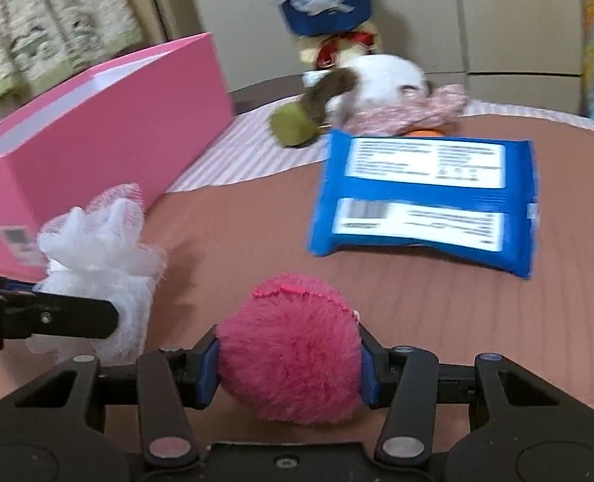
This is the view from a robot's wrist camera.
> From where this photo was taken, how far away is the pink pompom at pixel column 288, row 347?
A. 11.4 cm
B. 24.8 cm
A.
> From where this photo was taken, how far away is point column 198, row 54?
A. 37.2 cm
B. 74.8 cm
A.
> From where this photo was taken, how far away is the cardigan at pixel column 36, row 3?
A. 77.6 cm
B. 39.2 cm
A.
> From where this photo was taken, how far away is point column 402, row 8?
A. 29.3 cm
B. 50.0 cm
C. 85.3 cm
C.
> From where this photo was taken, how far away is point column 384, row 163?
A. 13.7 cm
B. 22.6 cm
B.
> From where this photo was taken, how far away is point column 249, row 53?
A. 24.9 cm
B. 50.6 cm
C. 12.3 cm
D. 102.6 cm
D.
